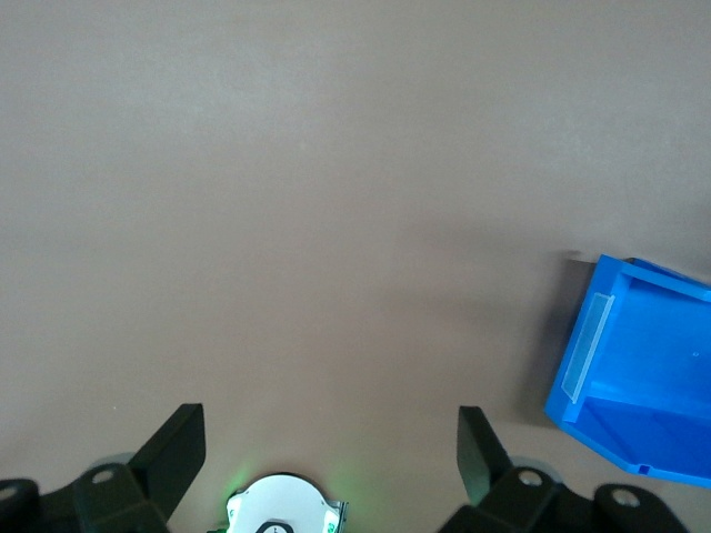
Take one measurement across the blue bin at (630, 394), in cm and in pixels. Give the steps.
Real span ≈ 24.5 cm
Opposite edges: (620, 466), (689, 277)
Span in the image = √((689 − 620)² + (466 − 277)²) = 201 px
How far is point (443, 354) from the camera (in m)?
0.64
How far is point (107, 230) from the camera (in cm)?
60.8
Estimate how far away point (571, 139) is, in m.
0.56
